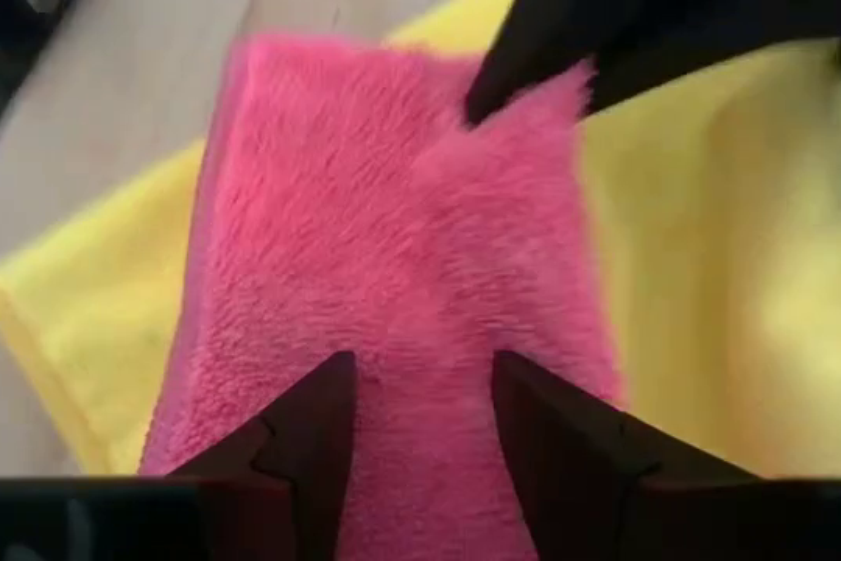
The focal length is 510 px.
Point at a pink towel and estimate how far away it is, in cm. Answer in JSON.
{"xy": [390, 243], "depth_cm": 11.5}
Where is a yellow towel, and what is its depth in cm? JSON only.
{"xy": [732, 172], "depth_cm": 14.3}
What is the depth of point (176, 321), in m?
0.13
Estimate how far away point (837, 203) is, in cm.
13.1
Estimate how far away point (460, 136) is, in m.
0.12
